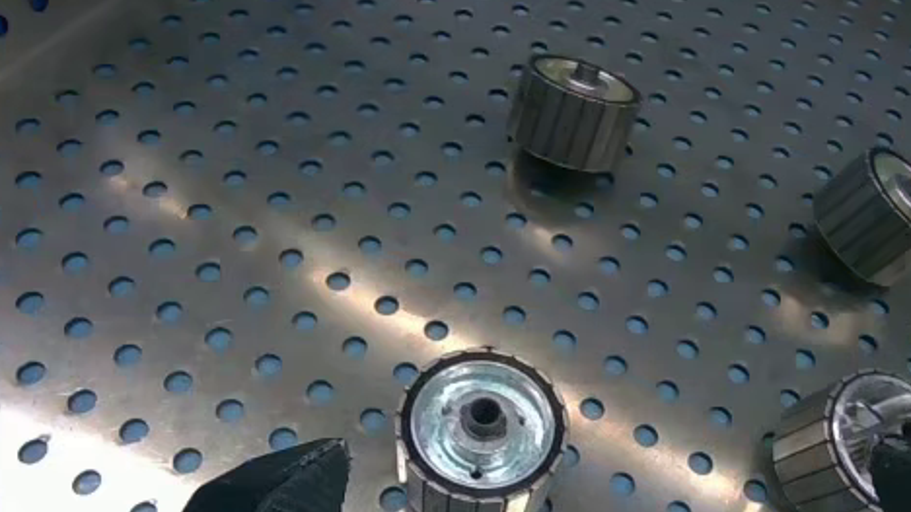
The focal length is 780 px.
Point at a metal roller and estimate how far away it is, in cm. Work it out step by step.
Location: (828, 435)
Endpoints: (796, 509), (904, 381)
Size in the image = √((904 − 796)² + (509 − 381)²) = 167 px
Actual size ≈ 4.3 cm
Depth = focal length × actual size ÷ size in the image = 780 × 4.3 ÷ 167 = 20.1 cm
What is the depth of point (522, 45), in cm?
28.6
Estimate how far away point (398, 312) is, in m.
0.22
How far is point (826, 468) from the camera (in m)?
0.19
